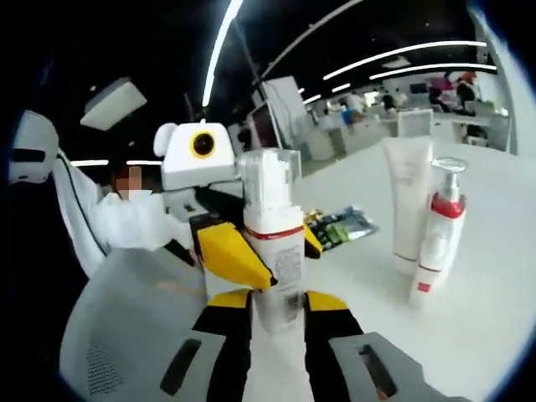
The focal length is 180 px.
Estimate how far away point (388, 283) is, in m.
0.20
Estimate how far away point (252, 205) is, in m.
0.09
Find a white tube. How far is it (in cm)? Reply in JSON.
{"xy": [408, 154], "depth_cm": 14.0}
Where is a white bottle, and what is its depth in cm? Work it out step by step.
Position in the image: (274, 234)
Opposite edges: (249, 242), (304, 238)
Span in the image = √((304 − 249)² + (242 − 238)²) = 55 px
Real span ≈ 2.8 cm
Distance = focal length × real span / span in the image = 180 × 2.8 / 55 = 9.2 cm
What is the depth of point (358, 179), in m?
0.55
